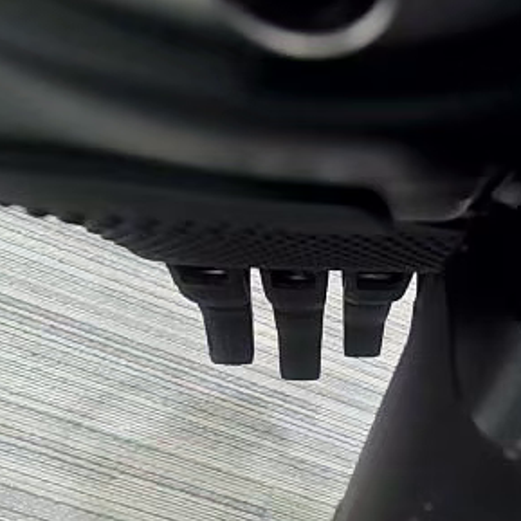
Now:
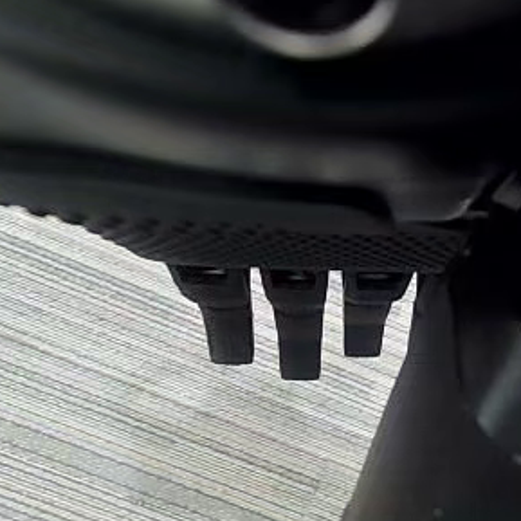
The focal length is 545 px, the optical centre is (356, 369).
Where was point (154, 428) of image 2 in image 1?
[92, 464]
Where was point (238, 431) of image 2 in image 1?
[181, 463]
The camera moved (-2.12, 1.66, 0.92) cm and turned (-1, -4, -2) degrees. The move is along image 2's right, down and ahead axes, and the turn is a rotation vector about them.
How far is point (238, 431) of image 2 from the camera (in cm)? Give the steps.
Same point in image 1: (181, 463)
Lens distortion: small
With the camera's turn undone = (181, 463) rotated by (1, 4, 2) degrees = (220, 446)
Parallax in x = 220 - 238 = -18 px
Pixels from centre = 220 - 356 = -136 px
Depth = (focal length * move right - pixels from centre * move ahead) / parallax = (545 * (-2.12) - (-136) * 0.92) / (-18) = (-1155.4 - (-125.12)) / (-18) = -1030.28 / (-18) = 57.2 cm
